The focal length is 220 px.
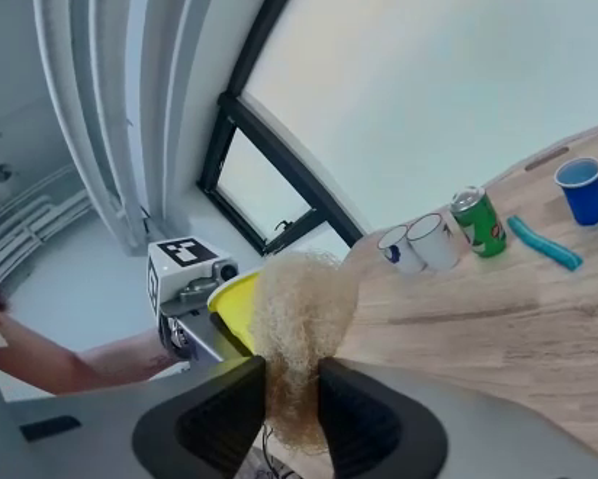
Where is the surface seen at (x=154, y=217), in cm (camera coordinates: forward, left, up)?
(201.3, 149.3, 24.6)

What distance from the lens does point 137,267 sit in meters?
2.131

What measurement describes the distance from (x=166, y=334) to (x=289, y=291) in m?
0.156

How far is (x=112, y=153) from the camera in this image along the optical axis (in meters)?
0.982

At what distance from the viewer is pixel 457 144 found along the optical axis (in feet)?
2.331

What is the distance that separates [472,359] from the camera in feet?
0.690

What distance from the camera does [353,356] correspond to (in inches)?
14.89

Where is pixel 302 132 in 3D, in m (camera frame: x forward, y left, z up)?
(1.079, -0.021, 0.555)

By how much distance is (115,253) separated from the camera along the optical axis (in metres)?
2.042

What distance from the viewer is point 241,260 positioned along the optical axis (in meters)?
1.827

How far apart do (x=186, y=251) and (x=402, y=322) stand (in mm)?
363

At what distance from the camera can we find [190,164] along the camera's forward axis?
1.459 metres

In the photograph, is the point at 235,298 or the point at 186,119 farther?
the point at 186,119

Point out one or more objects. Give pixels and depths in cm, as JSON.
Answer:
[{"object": "tan scrubber", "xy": [298, 309], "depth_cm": 10.3}]

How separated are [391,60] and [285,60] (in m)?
0.485

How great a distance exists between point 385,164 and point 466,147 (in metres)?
0.349

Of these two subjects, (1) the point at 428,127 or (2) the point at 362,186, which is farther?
(2) the point at 362,186
